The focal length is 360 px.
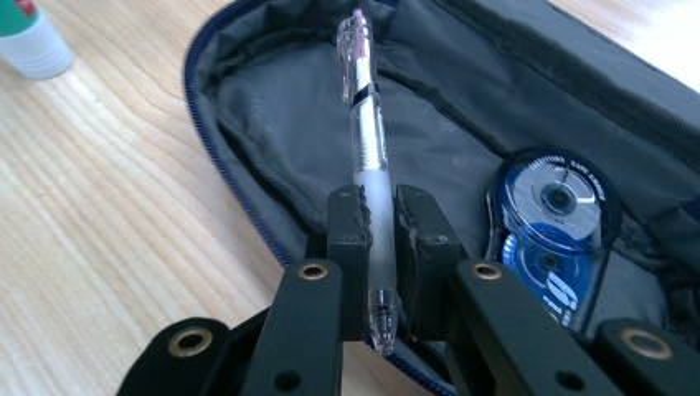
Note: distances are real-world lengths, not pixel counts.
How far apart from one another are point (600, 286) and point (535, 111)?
0.07 m

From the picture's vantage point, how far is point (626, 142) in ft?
0.44

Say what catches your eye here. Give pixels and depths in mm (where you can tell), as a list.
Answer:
- blue correction tape dispenser (553,223): 134 mm
- open dark pencil case (281,124): 157 mm
- clear plastic pen (368,141)

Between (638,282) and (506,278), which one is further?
(638,282)

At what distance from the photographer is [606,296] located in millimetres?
137

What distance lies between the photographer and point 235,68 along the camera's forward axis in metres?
0.16

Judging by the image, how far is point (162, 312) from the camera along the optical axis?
0.13 metres

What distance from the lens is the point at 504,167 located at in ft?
0.48

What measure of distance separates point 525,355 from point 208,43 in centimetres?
14.8

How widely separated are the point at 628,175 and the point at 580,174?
17mm

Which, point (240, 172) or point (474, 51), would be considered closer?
point (240, 172)

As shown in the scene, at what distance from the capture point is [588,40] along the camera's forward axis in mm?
164

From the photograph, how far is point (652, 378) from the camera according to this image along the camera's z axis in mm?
48

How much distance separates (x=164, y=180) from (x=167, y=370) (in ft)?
0.41

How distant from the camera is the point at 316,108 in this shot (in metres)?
0.17

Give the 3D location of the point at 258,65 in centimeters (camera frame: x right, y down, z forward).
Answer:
(-4.3, -6.3, 17.0)

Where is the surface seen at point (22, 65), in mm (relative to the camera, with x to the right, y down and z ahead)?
(-158, -64, 173)

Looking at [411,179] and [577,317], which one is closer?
[577,317]
